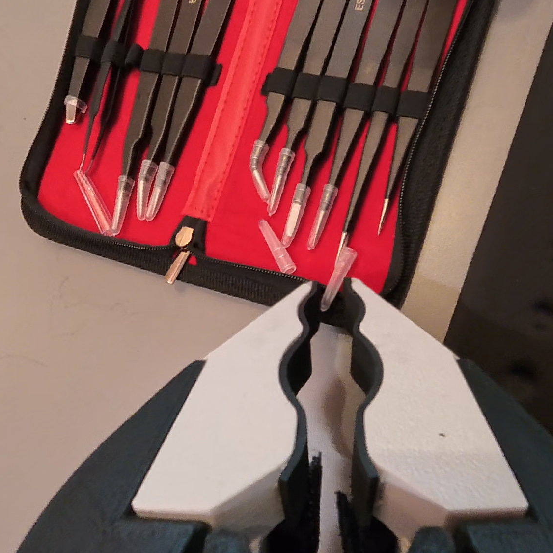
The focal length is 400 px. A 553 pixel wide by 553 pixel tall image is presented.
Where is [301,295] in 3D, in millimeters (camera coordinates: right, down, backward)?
(9, 7, -121)

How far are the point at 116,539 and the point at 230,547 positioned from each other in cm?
1.8

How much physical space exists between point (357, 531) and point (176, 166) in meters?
0.170

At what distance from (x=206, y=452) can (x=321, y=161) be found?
12.8 centimetres

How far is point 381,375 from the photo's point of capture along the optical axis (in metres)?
0.085

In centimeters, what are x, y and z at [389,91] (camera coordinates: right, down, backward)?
(4.6, -7.1, -16.0)

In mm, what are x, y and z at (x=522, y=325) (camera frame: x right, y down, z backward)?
(81, 16, -118)

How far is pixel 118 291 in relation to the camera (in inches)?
7.72

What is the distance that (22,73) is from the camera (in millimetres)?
242

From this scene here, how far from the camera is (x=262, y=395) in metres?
0.084

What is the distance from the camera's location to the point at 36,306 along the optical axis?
210 mm

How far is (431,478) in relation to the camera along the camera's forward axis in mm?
61

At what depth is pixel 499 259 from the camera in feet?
0.418

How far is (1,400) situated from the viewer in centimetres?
20.6

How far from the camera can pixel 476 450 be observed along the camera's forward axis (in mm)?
64
